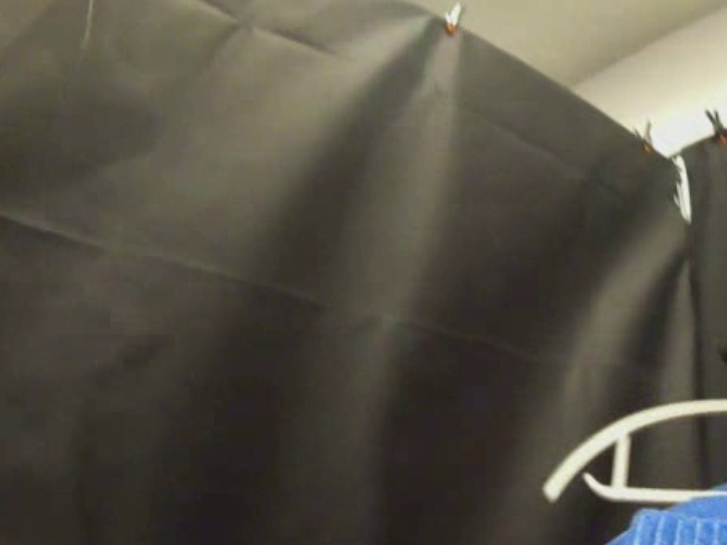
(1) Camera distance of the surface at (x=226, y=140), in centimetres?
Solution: 63 centimetres
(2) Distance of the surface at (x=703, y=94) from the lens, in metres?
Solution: 1.54 metres
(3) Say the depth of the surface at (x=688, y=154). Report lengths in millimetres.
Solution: 1038 millimetres
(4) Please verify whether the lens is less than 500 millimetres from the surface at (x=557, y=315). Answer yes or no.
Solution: No
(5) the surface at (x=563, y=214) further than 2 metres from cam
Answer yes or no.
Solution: No
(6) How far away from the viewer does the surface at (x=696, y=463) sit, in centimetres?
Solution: 64 centimetres
